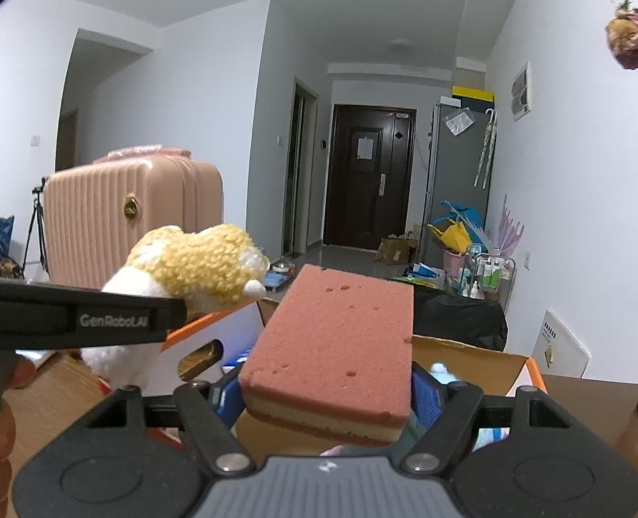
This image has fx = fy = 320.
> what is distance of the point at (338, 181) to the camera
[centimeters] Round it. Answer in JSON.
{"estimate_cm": 463}
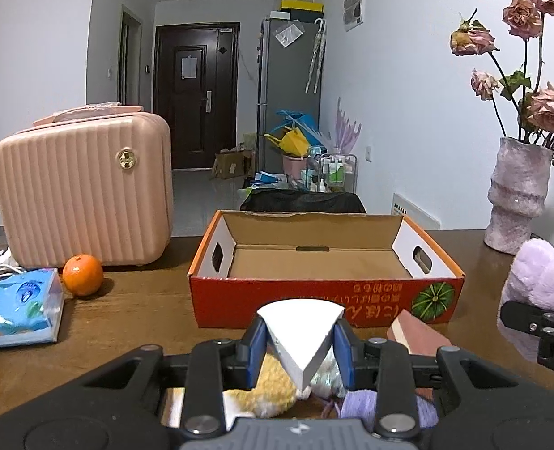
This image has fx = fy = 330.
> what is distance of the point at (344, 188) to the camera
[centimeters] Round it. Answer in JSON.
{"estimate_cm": 217}
